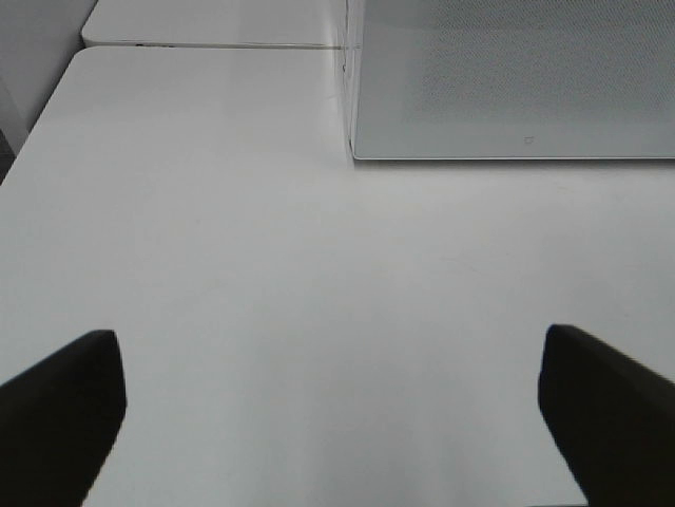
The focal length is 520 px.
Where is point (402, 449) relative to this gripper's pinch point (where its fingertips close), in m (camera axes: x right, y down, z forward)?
(0.046, 0.118, 0.238)

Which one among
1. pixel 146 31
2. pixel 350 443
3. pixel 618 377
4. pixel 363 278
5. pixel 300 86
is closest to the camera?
pixel 618 377

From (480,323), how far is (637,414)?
34.6 cm

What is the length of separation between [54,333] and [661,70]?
22.14 inches

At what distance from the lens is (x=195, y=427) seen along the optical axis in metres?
0.37

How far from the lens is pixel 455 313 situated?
43.1 centimetres

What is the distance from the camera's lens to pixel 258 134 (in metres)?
0.58

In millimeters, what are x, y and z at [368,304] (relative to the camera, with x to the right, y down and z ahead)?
(28, 62, 436)

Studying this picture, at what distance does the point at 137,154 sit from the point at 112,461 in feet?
1.04

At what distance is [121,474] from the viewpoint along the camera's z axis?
13.61 inches

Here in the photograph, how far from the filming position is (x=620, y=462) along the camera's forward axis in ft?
0.31

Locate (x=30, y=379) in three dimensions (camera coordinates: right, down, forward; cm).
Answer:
(-5.4, 2.6, 9.2)

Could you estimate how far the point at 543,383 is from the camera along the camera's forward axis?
12.1 cm

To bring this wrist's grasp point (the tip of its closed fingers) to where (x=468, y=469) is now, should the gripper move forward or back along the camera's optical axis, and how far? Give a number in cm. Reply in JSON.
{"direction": "forward", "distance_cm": 23.0}

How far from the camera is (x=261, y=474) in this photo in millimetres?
346

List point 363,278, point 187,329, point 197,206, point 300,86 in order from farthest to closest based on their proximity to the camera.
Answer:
point 300,86 > point 197,206 > point 363,278 > point 187,329

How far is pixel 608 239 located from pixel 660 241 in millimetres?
48

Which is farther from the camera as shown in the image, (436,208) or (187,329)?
(436,208)

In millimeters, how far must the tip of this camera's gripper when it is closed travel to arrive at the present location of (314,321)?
307

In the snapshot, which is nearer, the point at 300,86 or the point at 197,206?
the point at 197,206

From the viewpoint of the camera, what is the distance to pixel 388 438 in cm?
36.3

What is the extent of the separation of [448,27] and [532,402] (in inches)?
11.86

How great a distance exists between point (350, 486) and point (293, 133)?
1.209 ft

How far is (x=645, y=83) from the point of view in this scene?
0.48 meters

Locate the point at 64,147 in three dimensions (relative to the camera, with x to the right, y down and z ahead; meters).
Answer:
(-0.289, -0.089, 0.562)

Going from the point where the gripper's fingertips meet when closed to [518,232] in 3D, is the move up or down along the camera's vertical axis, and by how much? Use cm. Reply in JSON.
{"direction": "up", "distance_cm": 2.9}

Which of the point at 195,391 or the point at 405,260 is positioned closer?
the point at 195,391
